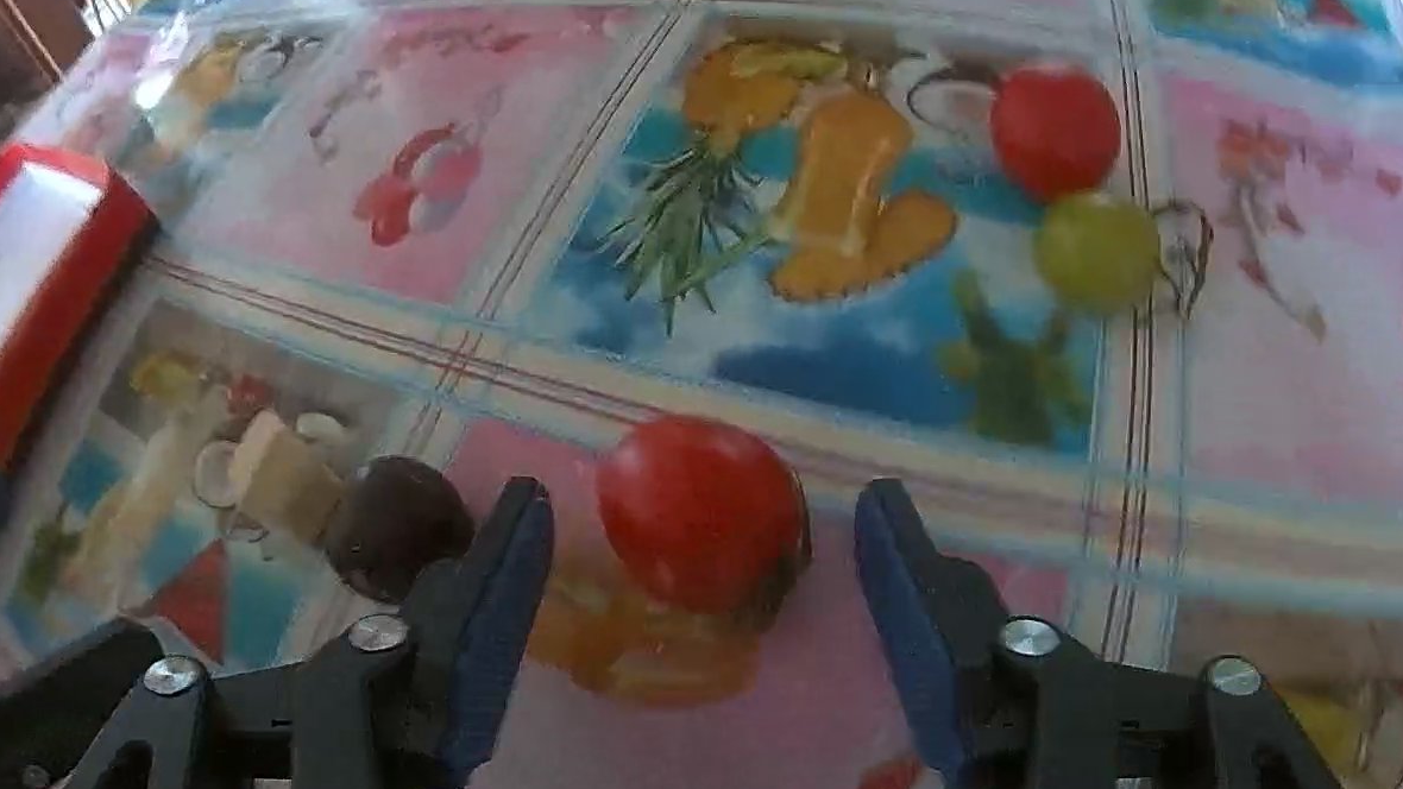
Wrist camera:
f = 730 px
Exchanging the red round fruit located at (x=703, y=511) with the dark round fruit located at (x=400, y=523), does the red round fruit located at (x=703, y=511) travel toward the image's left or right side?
left
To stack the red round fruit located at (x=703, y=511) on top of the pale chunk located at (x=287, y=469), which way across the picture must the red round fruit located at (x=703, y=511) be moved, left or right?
left
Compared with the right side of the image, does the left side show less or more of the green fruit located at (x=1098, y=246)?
less
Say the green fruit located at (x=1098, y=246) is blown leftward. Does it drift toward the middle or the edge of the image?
the middle
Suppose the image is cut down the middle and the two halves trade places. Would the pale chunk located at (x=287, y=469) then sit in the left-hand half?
no
